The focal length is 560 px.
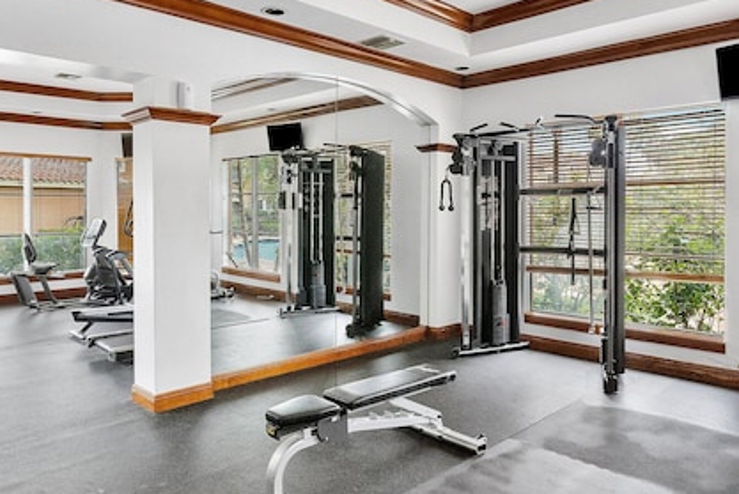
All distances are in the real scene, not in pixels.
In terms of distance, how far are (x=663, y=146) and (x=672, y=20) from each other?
114 cm

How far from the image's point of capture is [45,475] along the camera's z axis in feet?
9.48

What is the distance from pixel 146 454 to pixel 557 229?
4.21 meters

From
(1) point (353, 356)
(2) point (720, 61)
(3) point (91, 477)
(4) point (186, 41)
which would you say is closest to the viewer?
(3) point (91, 477)

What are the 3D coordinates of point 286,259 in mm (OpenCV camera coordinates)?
(-882, 124, 5837)

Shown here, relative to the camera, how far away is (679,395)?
4439 millimetres

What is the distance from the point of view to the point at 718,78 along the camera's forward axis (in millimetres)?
4513

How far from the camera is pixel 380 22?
4.15 m

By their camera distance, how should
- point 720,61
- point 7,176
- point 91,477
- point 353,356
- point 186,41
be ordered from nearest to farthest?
point 91,477
point 186,41
point 720,61
point 353,356
point 7,176

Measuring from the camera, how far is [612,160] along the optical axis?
455 cm

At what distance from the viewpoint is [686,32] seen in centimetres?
458

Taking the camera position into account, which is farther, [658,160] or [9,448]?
[658,160]

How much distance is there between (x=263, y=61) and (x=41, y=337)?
4.00 meters

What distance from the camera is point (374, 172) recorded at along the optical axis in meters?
6.10

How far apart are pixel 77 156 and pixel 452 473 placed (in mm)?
7732

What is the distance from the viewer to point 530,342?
581cm

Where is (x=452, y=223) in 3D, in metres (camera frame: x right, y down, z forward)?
(0.88, -0.26, 6.13)

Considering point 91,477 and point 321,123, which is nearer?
point 91,477

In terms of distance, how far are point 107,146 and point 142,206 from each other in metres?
5.69

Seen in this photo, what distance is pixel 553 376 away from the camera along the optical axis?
4.88 metres

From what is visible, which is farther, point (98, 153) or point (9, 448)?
point (98, 153)

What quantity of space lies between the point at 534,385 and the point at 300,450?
2322mm

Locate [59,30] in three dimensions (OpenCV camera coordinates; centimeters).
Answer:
(-180, -125, 311)
